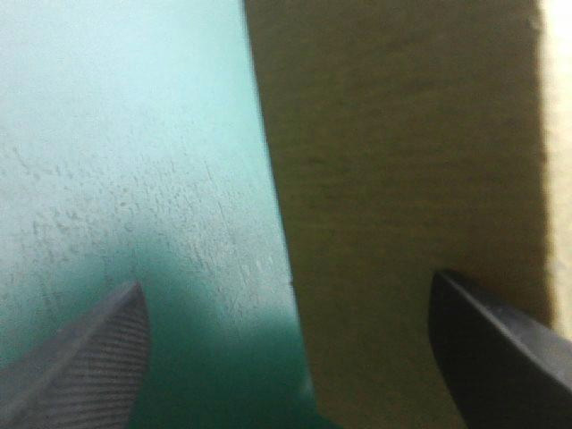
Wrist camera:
Tell me the distance between the camera and the spot at pixel (450, 318). (Unit: mm)
106
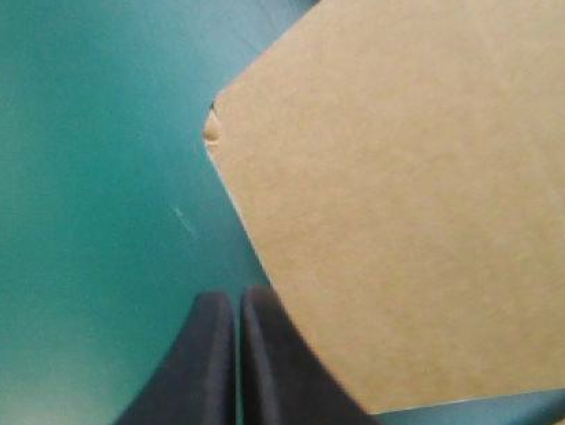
Tell me the distance between the camera and the spot at pixel (511, 413). (Unit: mm)
279
